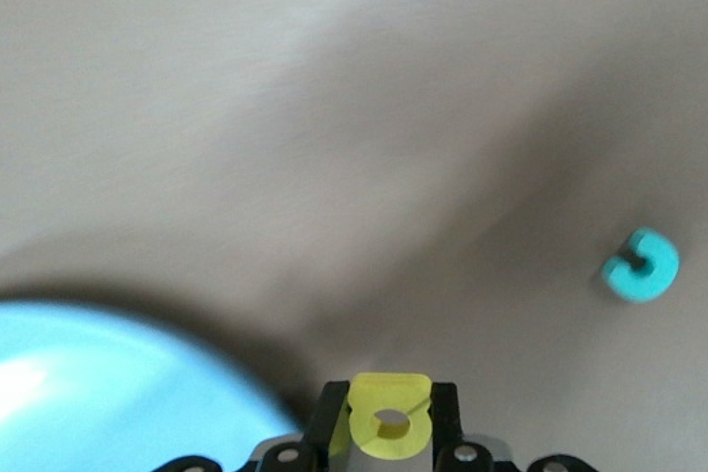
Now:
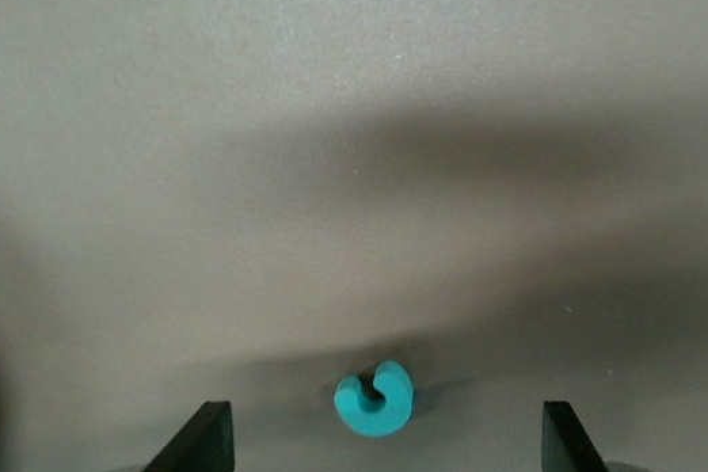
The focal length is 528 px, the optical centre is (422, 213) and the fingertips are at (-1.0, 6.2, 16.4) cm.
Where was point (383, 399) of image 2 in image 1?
[647, 264]
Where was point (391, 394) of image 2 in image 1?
[657, 252]
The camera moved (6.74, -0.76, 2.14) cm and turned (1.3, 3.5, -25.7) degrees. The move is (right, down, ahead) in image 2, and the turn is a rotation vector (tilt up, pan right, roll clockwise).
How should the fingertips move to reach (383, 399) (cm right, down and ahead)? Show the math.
Match in image 1: (647, 264)
Lens distortion: small
Corrected for the turn = (647, 264) rotated by (-1.3, -3.5, 25.7) degrees = (566, 359)
Shift in x = 566 - 383 = 183 px
Pixels from centre = 566 - 422 = 144 px
Depth = (focal length × move right - pixels from centre × move ahead) / shift = (528 × 6.74 - 144 × 2.14) / 183 = (3558.72 - 308.16) / 183 = 3250.56 / 183 = 17.8 cm
Right of the camera = (x - centre x) × depth / focal length = (383 - 422) × 17.8 / 528 = -1.3 cm
Down from the camera = (y - centre y) × depth / focal length = (399 - 213) × 17.8 / 528 = 6.3 cm
From the fingertips = (right, down, depth) - fingertips = (-1.3, 6.3, 17.8) - (-1.0, 6.2, 16.4) = (-0.3, 0.1, 1.4) cm
Would closing now pinch that exact spot? maybe
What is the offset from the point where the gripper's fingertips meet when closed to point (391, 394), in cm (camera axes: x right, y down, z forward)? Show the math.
Match in image 1: (657, 252)
Lens distortion: small
Corrected for the turn = (657, 252) rotated by (-1.3, -3.5, 25.7) degrees = (580, 352)
Shift in x = 580 - 391 = 189 px
Pixels from centre = 580 - 422 = 158 px
Depth = (focal length × move right - pixels from centre × move ahead) / shift = (528 × 6.74 - 158 × 2.14) / 189 = (3558.72 - 338.12) / 189 = 3220.6 / 189 = 17.0 cm
Right of the camera = (x - centre x) × depth / focal length = (391 - 422) × 17.0 / 528 = -1.0 cm
Down from the camera = (y - centre y) × depth / focal length = (394 - 213) × 17.0 / 528 = 5.8 cm
From the fingertips = (right, down, depth) - fingertips = (-1.0, 5.8, 17.0) - (-1.0, 6.2, 16.4) = (0.0, -0.4, 0.6) cm
Would closing now pinch that exact spot? maybe
